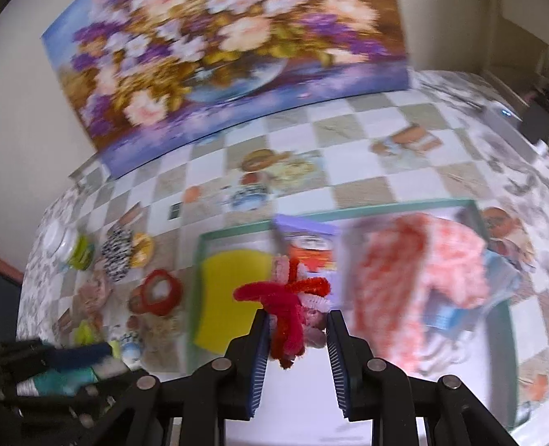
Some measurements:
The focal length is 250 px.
<question>In terms of distance to the camera, which is greater: the spot at (187, 123) or the spot at (231, 218)?
A) the spot at (187, 123)
B) the spot at (231, 218)</question>
<answer>A</answer>
<question>In terms of distance to the camera, which is greater: the spot at (269, 396) or the spot at (284, 314)?
A) the spot at (269, 396)
B) the spot at (284, 314)</question>
<answer>A</answer>
<question>In terms of distance to the camera, which is greater: the spot at (208, 145) or the spot at (88, 185)?
A) the spot at (208, 145)
B) the spot at (88, 185)</question>
<answer>B</answer>
<question>please estimate depth for the spot at (181, 156)
A) 240 millimetres
B) 142 millimetres
C) 406 millimetres</question>
<answer>C</answer>
<question>How distant is the spot at (231, 218) from the spot at (269, 396)?
A) 202 millimetres
B) 404 millimetres</question>
<answer>A</answer>
<question>How far off is the spot at (284, 314) from the spot at (208, 145)?
A) 2802 millimetres
B) 353 millimetres
C) 704 millimetres
D) 1405 millimetres</question>
<answer>B</answer>
<question>how far away is the spot at (181, 156) from the spot at (88, 185)
A) 650 millimetres
B) 153 millimetres
C) 74 millimetres
D) 315 millimetres</question>
<answer>D</answer>
